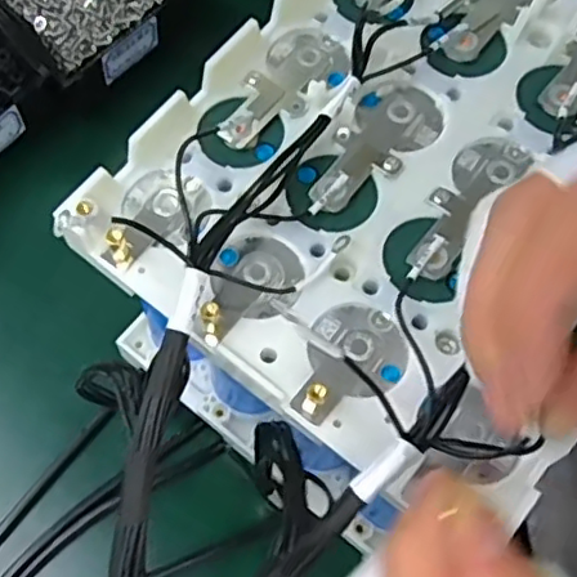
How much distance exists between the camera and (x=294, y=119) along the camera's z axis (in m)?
0.28

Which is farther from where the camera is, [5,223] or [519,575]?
[5,223]

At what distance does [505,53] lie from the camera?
0.968ft

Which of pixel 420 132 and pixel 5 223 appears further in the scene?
pixel 5 223

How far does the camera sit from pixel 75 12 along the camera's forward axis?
42.6cm

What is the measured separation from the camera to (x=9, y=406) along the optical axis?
1.319 feet

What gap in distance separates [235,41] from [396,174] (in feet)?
0.26

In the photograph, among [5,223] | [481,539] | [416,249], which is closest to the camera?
[481,539]

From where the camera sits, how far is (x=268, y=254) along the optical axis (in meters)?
0.26

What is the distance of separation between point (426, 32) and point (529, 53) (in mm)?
39

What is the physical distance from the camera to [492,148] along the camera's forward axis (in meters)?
0.28

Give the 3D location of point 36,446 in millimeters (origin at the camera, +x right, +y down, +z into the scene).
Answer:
(-145, 91, 397)

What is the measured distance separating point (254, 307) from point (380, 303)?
4.3 centimetres

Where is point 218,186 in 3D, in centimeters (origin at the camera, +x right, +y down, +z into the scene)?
(-2.7, -3.8, 26.7)

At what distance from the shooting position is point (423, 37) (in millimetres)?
294

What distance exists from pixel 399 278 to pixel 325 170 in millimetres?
51

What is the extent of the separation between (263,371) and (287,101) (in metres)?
0.11

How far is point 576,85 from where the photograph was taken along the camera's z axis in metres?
0.28

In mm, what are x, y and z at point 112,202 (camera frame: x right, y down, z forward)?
(-64, -31, 257)

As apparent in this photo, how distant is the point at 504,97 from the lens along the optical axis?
28.7cm

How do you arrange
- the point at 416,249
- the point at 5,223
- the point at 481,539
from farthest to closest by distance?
the point at 5,223 > the point at 416,249 > the point at 481,539
